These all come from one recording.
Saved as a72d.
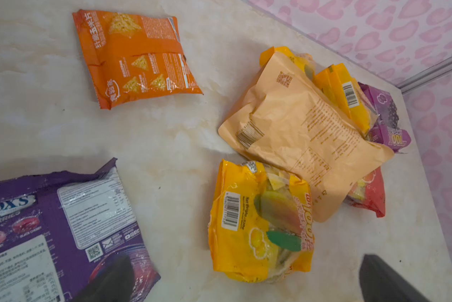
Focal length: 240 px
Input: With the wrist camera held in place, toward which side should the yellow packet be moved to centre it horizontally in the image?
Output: left
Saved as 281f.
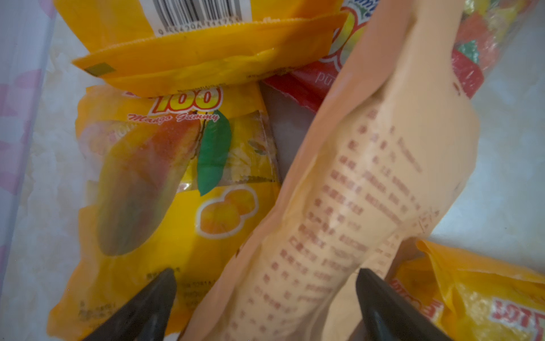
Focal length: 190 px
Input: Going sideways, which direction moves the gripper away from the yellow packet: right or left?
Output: right
